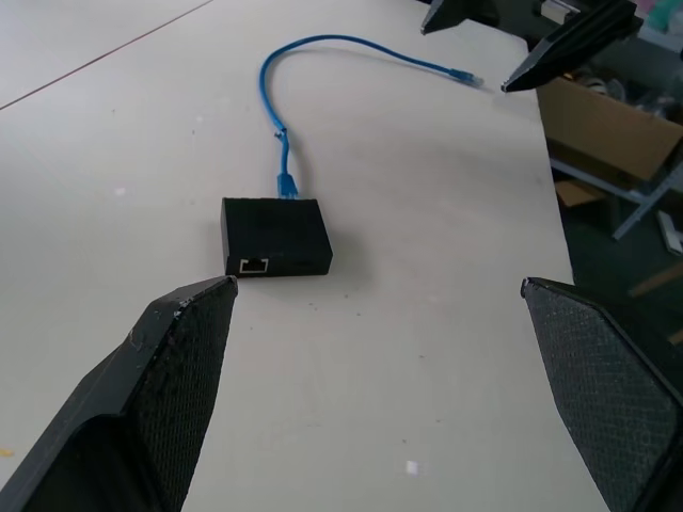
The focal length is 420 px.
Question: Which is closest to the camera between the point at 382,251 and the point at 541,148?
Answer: the point at 382,251

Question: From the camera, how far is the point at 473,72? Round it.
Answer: 0.45 meters

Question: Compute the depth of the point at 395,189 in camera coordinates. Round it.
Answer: 0.30 meters

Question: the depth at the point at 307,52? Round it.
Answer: 0.42 meters

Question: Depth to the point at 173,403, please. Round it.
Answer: 0.07 meters

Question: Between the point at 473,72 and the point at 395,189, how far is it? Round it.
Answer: 0.24 meters

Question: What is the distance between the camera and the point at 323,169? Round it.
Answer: 0.30 meters

